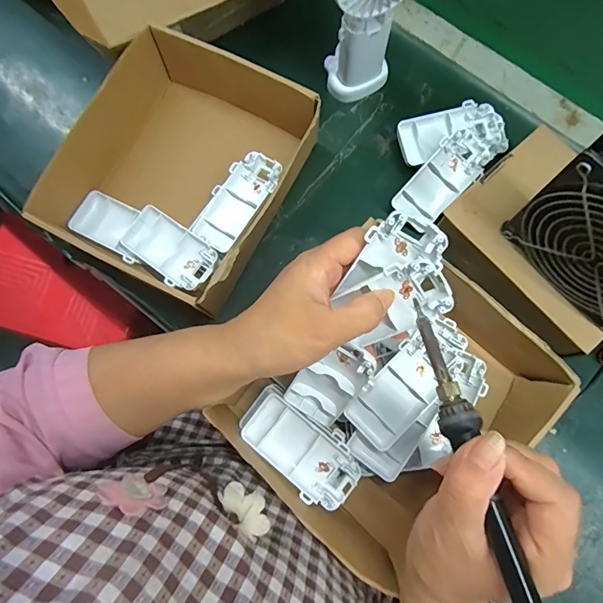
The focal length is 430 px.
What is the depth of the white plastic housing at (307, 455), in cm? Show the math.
Opposite edges: (253, 402), (348, 496)
True span ≈ 10.6 cm
Apparent span = sqrt((348 - 253)^2 + (496 - 402)^2) = 134 px
Depth = focal length * true span / apparent span = 430 * 10.6 / 134 = 34.0 cm
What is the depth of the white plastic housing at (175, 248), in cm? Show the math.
Opposite edges: (132, 223), (206, 279)
True span ≈ 8.4 cm
Apparent span = sqrt((206 - 132)^2 + (279 - 223)^2) = 93 px
Depth = focal length * true span / apparent span = 430 * 8.4 / 93 = 38.8 cm
